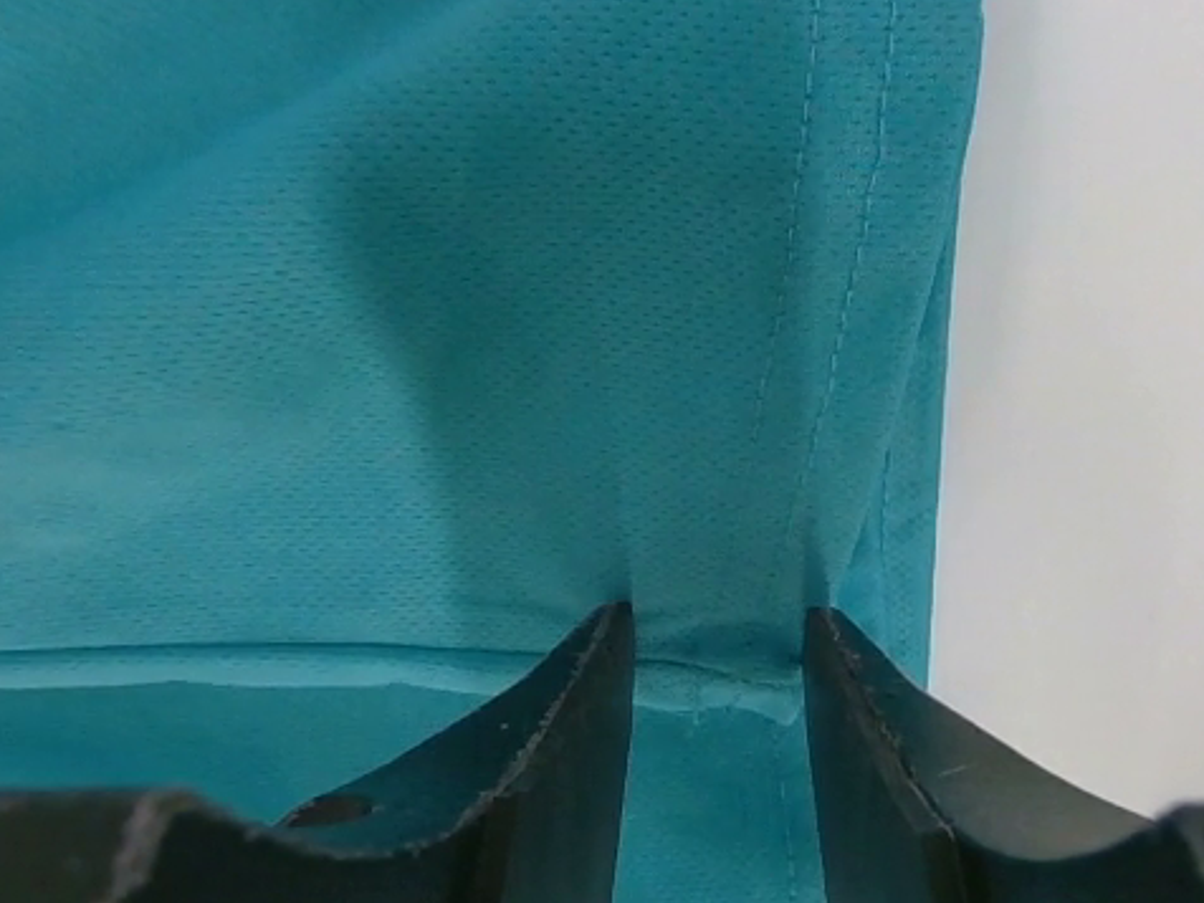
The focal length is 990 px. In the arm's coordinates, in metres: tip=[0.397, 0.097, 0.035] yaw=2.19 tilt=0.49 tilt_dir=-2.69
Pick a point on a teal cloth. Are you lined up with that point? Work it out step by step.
Teal cloth: pixel (413, 282)
Where the gripper would land: (716, 627)
Error right in the image ~ -0.039 m
Error up in the image ~ 0.052 m
Image right, in the arm's axes = (cos(yaw), sin(yaw)) = (cos(2.19), sin(2.19)) = (-0.580, 0.814)
Image up, in the arm's axes = (-sin(yaw), cos(yaw)) = (-0.814, -0.580)
Move = error right * image right + error up * image up = -0.039 * (-0.580, 0.814) + 0.052 * (-0.814, -0.580) = (-0.020, -0.062) m
New position = tip + move = (0.397, 0.097) + (-0.020, -0.062) = (0.377, 0.035) m
Length of the move = sqrt((-0.020)**2 + (-0.062)**2) = 0.065 m
Lined up (within 0.02 m)? 0.065 >= 0.02, so no
